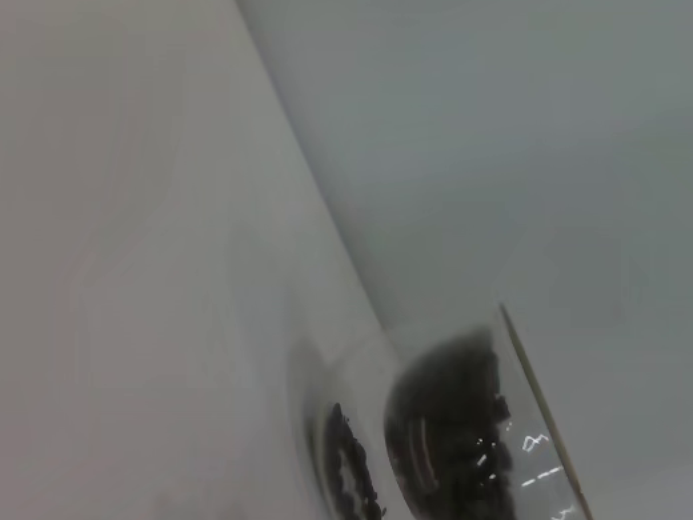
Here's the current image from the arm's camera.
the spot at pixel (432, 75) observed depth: 19.4 inches
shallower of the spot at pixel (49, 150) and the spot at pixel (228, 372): the spot at pixel (49, 150)
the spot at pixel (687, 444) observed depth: 24.0 inches
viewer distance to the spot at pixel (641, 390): 23.2 inches
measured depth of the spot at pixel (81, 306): 6.4 inches
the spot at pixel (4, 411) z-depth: 5.0 inches
